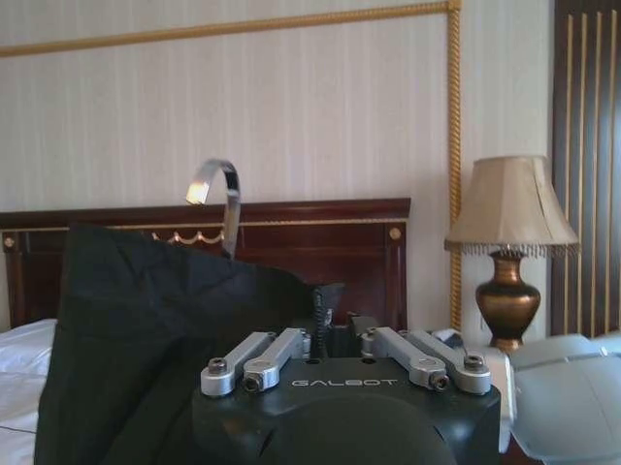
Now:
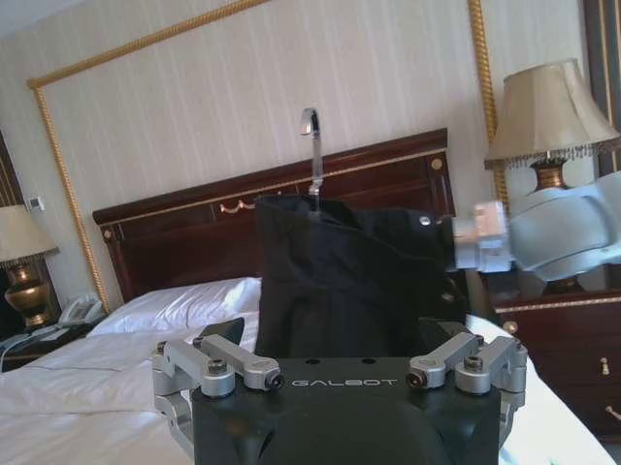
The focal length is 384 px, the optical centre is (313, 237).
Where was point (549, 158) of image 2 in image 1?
[508, 250]
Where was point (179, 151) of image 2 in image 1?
[118, 165]
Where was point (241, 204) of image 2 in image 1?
[176, 237]
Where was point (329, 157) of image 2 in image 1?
[283, 204]
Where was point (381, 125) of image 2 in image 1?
[344, 182]
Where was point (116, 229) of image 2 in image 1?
[22, 238]
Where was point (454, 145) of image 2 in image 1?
[415, 218]
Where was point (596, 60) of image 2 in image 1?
[559, 162]
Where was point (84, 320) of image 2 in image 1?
out of view
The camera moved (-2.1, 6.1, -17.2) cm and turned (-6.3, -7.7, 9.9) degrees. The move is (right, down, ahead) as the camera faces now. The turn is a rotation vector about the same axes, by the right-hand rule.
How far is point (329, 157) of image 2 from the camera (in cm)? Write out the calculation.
Match in image 1: (283, 204)
Lens distortion: small
Corrected for the turn = (283, 204) rotated by (6.3, 7.7, -9.9) degrees = (325, 162)
Disparity in y = 162 − 157 = 5 px, too small to triangulate
Estimated depth ≈ 179.4 cm
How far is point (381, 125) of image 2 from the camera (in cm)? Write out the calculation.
Match in image 1: (344, 182)
Lens distortion: small
Corrected for the turn = (344, 182) rotated by (6.3, 7.7, -9.9) degrees = (384, 127)
Disparity in x = 384 − 381 = 3 px, too small to triangulate
Estimated depth ≈ 176.2 cm
